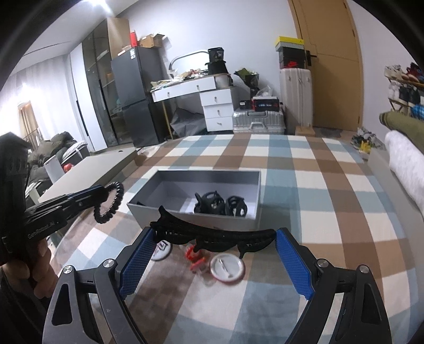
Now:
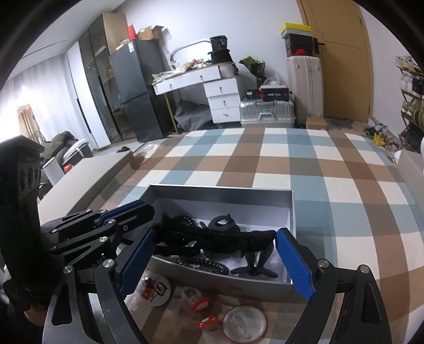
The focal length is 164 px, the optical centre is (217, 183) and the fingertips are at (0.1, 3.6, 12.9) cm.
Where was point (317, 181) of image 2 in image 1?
[289, 173]
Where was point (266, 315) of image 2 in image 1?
[243, 261]
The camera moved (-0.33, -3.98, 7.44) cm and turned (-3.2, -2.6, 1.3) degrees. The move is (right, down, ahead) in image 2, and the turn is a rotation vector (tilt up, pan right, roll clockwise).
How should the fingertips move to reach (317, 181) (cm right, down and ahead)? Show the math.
In image 1: (289, 173)
Lens distortion: too large to triangulate
Depth ≈ 23.9 cm
Right of the camera ≈ 17.0 cm
Down from the camera ≈ -0.4 cm
From the fingertips = (right, down, depth) - fingertips = (17.0, -0.4, 23.9) - (0.1, 3.6, 12.9) = (16.9, -4.0, 11.0) cm
Between the fingers? no
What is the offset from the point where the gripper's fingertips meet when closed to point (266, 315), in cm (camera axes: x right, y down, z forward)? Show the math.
In image 1: (243, 261)
Lens distortion: too large to triangulate
Depth ≈ 11.3 cm
Right of the camera ≈ 4.7 cm
Down from the camera ≈ 12.5 cm
From the fingertips = (right, down, depth) - fingertips = (4.7, 12.5, 11.3) - (0.1, 3.6, 12.9) = (4.6, 8.9, -1.6) cm
Between the fingers? no
